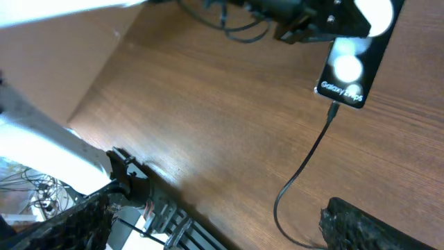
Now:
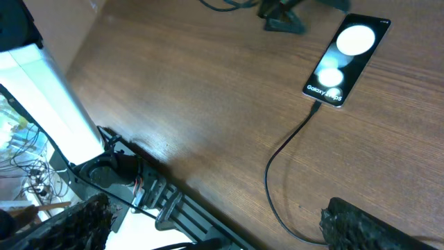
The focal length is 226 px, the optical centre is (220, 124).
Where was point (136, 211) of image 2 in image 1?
[145, 236]
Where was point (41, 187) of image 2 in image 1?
[47, 202]
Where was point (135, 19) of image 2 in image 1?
[154, 46]
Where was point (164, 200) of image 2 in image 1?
[174, 225]
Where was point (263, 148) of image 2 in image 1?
[274, 178]
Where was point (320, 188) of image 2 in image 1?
hidden
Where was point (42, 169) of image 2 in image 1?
[50, 183]
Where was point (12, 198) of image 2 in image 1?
[18, 211]
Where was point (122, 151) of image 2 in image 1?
[134, 173]
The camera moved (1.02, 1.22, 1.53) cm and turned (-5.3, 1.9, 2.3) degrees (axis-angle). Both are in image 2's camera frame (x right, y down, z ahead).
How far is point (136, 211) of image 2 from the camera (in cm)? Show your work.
Match in image 1: (145, 236)
Lens distortion: small
With the camera's turn undone = (145, 236) rotated by (5.3, -1.9, -2.3) degrees = (144, 215)
Disparity in x = 144 − 136 = 8 px, too small to triangulate
Depth by eye ≈ 47.1 cm
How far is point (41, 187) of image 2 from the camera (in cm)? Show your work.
Match in image 1: (47, 202)
Lens distortion: small
With the camera's turn undone = (47, 202) rotated by (5.3, -1.9, -2.3) degrees = (43, 188)
Disparity in x = 43 − 41 = 2 px, too small to triangulate
Depth by eye ≈ 211.4 cm
